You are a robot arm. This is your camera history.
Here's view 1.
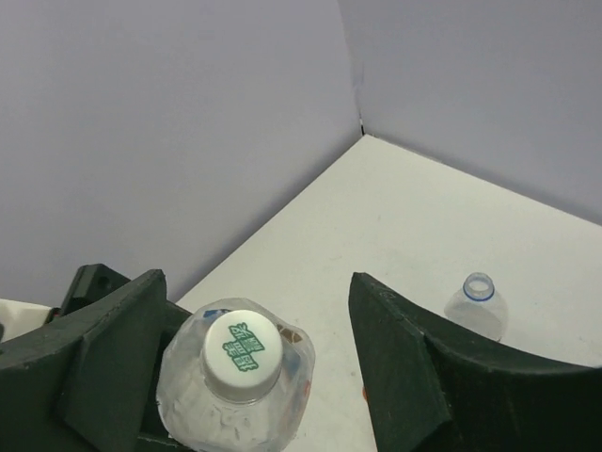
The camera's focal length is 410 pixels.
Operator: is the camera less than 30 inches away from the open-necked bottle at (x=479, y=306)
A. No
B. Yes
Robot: B
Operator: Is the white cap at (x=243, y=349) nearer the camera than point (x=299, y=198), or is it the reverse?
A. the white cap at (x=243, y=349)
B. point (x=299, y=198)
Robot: A
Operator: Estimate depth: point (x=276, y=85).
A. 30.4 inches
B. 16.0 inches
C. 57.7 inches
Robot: A
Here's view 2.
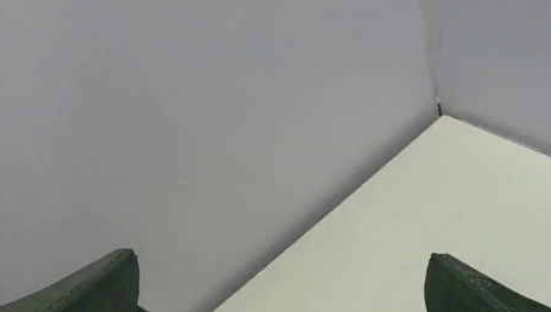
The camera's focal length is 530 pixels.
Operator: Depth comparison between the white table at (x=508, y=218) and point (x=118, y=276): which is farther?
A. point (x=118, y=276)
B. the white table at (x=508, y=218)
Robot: B
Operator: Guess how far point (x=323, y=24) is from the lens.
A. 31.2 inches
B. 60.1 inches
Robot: A
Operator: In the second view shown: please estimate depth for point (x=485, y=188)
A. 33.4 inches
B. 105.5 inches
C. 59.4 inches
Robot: A
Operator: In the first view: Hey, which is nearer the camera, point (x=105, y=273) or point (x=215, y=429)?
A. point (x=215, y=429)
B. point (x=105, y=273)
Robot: A
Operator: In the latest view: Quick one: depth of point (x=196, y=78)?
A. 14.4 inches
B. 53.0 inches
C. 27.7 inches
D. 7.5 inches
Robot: C
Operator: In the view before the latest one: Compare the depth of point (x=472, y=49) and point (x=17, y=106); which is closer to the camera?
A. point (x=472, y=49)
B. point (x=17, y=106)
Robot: B
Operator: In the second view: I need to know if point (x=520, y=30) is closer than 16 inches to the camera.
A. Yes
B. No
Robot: B
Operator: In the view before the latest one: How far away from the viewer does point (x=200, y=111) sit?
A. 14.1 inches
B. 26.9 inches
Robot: B
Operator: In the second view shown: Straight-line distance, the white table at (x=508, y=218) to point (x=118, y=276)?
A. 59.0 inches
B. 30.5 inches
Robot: B
